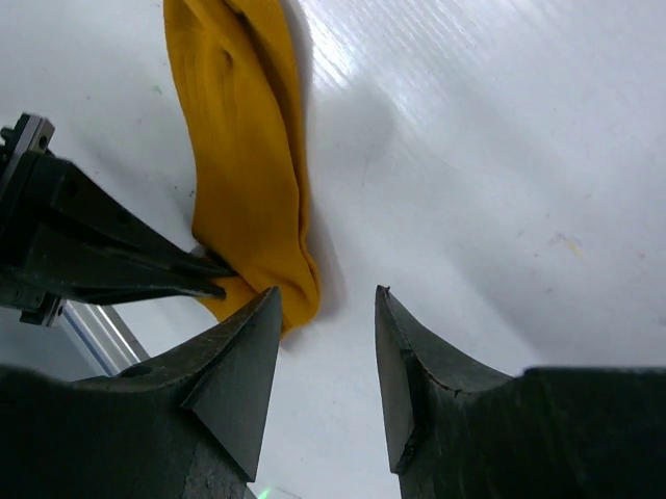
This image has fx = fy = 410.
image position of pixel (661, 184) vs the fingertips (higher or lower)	higher
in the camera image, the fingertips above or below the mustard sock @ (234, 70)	below
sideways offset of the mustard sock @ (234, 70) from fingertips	left: 5.3 centimeters
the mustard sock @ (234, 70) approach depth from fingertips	12.9 centimeters
